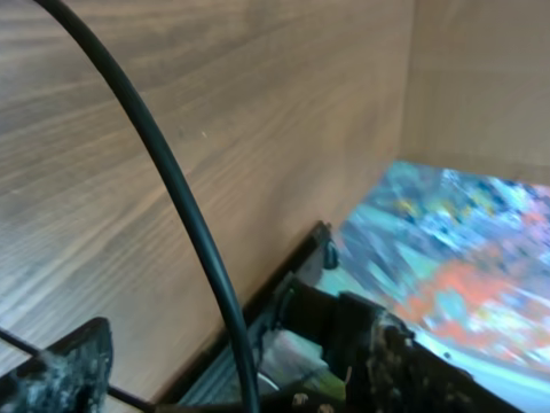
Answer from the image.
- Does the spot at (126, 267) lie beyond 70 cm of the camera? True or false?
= False.
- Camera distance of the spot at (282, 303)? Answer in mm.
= 451
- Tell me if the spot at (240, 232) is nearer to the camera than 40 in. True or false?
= True.
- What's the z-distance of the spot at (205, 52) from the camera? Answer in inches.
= 12
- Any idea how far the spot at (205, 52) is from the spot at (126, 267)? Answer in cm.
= 19
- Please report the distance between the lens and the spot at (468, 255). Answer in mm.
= 982
